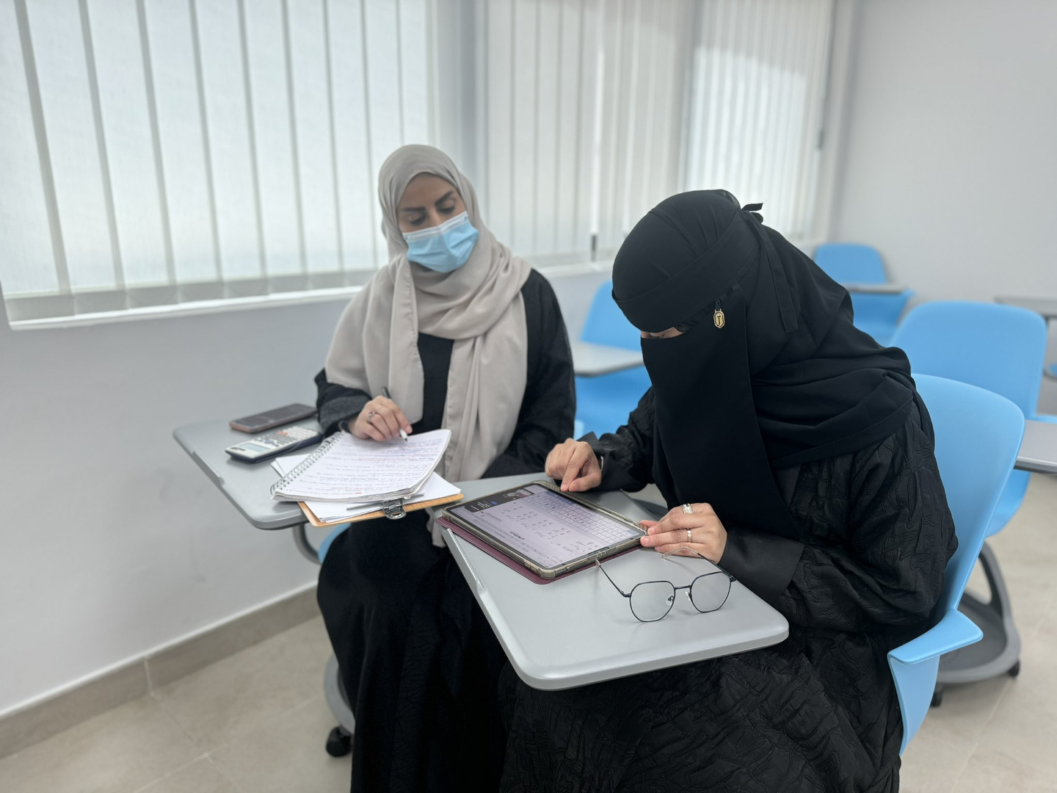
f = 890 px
From the camera, how far is the spiral notebook @ [360, 509] in centimetres? By my estimate, the spiral notebook @ [360, 509] is 115.2cm from the camera.
Camera-to-tablet computer range in centimetres? The camera is separated from the tablet computer by 113.7cm.
Depth reading at the eyeglasses in centimetres? The camera is separated from the eyeglasses by 99.7cm.
Give the depth of the maroon tablet case relative to the camera. (Unit: centimetres) The maroon tablet case lies at roughly 106.7cm from the camera.
i need the depth for the wooden clipboard
(Unit: centimetres) The estimated depth of the wooden clipboard from the camera is 114.9cm.
The calculator is how far from the camera in centimetres? The camera sees the calculator at a depth of 144.2cm.
Quick one: depth of point [125, 534] in centimetres? The distance between the camera and point [125, 534] comes out to 175.5cm.
